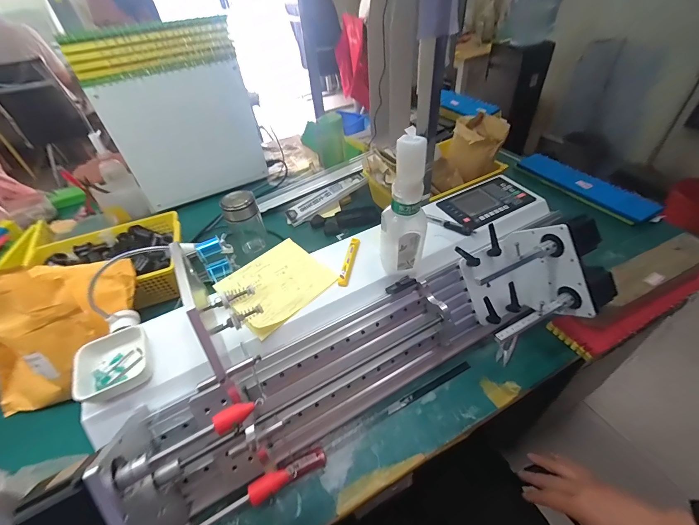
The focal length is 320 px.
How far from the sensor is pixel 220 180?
935 mm

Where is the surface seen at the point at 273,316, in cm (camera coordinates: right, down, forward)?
(-10.9, 7.7, 45.8)

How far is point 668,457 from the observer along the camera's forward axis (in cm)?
134.4

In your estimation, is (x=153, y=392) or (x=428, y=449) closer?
(x=153, y=392)

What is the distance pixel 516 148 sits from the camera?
2282mm

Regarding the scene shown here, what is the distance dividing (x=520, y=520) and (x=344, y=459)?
393mm

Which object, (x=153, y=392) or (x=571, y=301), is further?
(x=571, y=301)

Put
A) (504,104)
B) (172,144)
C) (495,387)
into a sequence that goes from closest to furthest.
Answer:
(495,387)
(172,144)
(504,104)

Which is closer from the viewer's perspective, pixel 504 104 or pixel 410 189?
pixel 410 189

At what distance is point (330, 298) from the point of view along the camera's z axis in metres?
0.48

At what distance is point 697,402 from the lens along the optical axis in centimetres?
123.6

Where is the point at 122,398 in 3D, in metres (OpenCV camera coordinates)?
(-0.283, 0.169, 0.398)

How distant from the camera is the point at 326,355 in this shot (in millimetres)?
443

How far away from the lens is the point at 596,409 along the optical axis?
1480 mm

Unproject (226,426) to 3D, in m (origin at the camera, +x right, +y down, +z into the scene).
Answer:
(-0.122, 0.162, 0.317)

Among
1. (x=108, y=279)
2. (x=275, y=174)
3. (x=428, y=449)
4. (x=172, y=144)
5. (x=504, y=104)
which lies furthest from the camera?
(x=504, y=104)

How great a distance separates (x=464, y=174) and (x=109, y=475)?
0.87 metres

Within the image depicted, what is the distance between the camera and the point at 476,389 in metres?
0.50

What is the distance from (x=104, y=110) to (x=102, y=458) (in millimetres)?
768

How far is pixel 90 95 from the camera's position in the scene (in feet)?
2.31

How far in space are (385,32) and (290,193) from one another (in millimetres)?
474

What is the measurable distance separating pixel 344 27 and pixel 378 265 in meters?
2.44

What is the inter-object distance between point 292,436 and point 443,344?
25.9 centimetres
